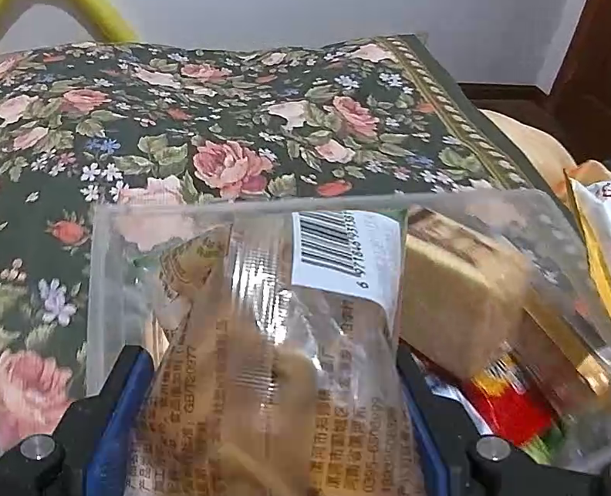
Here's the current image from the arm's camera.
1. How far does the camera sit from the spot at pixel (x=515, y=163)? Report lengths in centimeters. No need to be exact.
around 42 centimeters
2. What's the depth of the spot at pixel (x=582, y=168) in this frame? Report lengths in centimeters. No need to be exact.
around 42 centimeters
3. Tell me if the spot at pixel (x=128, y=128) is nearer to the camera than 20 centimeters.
no
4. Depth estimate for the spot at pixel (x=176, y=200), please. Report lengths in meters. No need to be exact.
around 0.30 meters
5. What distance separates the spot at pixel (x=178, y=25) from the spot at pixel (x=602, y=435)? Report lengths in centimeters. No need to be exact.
around 134 centimeters
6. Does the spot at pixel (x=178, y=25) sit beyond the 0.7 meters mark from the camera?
yes
